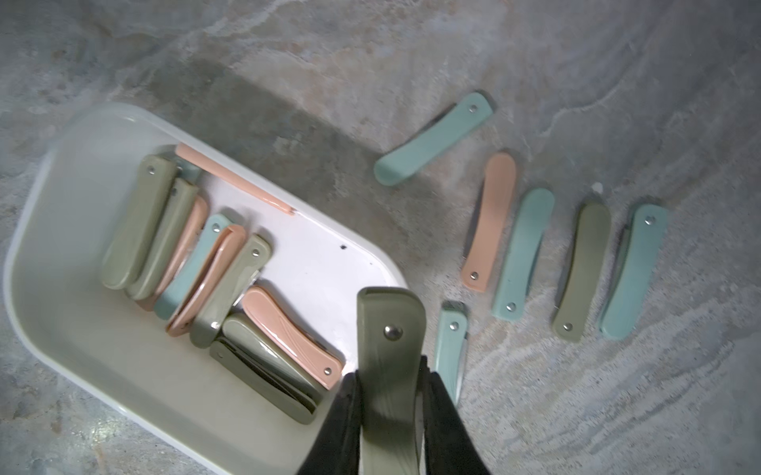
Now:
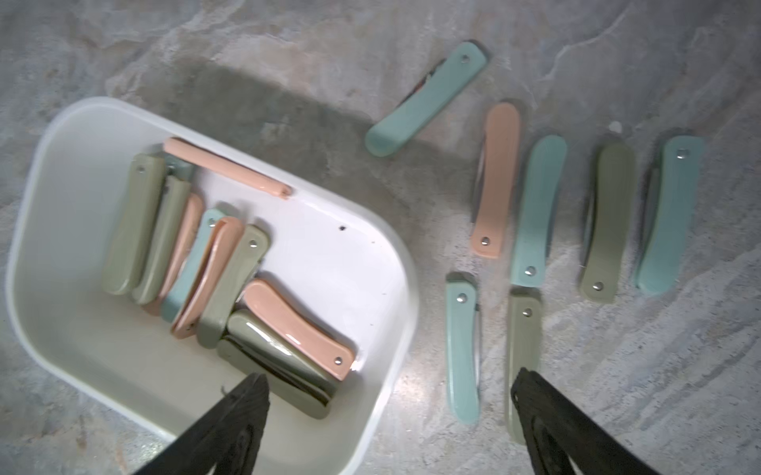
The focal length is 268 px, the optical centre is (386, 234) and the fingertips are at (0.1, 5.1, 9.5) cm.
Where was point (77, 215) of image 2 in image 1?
[79, 206]
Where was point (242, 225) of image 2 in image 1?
[247, 234]
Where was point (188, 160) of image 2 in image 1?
[197, 165]
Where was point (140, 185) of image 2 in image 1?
[149, 186]
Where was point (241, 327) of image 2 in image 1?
[235, 330]
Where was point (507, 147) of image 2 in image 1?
[502, 194]
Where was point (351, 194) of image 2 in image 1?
[354, 216]
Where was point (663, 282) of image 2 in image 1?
[622, 330]
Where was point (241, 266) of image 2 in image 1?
[242, 273]
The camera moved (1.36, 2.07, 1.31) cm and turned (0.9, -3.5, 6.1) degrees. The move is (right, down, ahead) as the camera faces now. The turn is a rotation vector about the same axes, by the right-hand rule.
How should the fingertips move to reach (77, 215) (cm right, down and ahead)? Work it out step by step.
Match in image 1: (79, 206)
Lens distortion: small
Corrected for the turn = (79, 206) rotated by (-0.9, 3.5, -6.1) degrees = (114, 242)
Parallax in x = 114 - 77 = 37 px
Pixels from centre = 114 - 386 = -272 px
Depth = (focal length * move right - pixels from centre * move ahead) / parallax = (268 * 1.36 - (-272) * 1.31) / 37 = (364.48 - (-356.32)) / 37 = 720.8 / 37 = 19.5 cm
Right of the camera = (x - centre x) * depth / focal length = (77 - 386) * 19.5 / 268 = -22.5 cm
Down from the camera = (y - centre y) * depth / focal length = (215 - 234) * 19.5 / 268 = -1.4 cm
From the fingertips = (right, down, depth) - fingertips = (-22.5, -1.4, 19.5) - (0.1, 5.1, 9.5) = (-22.6, -6.5, 10.0) cm
Would closing now pinch that exact spot? no
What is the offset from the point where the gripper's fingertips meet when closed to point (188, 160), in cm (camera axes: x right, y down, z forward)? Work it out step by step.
Match in image 1: (197, 165)
Lens distortion: small
Corrected for the turn = (197, 165) rotated by (-0.9, 3.5, -6.1) degrees = (215, 191)
Parallax in y = 191 - 160 = 31 px
Pixels from centre = 191 - 234 = -43 px
Depth = (focal length * move down - pixels from centre * move ahead) / parallax = (268 * 2.07 - (-43) * 1.31) / 31 = (554.76 - (-56.33)) / 31 = 611.09 / 31 = 19.7 cm
Right of the camera ~ -14.6 cm
Down from the camera ~ -5.1 cm
From the fingertips = (right, down, depth) - fingertips = (-14.6, -5.1, 19.7) - (0.1, 5.1, 9.5) = (-14.7, -10.2, 10.2) cm
Would closing now pinch that exact spot? no
